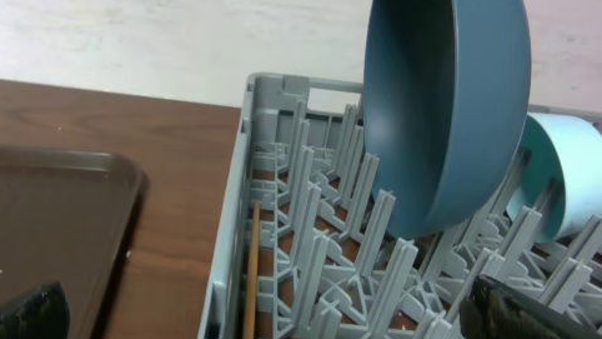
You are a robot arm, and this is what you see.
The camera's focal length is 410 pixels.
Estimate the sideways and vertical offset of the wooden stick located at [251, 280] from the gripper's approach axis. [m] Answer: Move the gripper 0.006 m left and 0.129 m down.
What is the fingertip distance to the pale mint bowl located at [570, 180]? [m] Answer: The gap is 0.327 m.
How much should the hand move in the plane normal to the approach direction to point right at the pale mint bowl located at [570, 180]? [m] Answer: Move 0.242 m right and 0.069 m down.
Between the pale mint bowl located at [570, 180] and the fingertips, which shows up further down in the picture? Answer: The fingertips are further down in the picture.
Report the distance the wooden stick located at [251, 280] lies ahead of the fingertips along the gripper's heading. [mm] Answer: 164 mm.
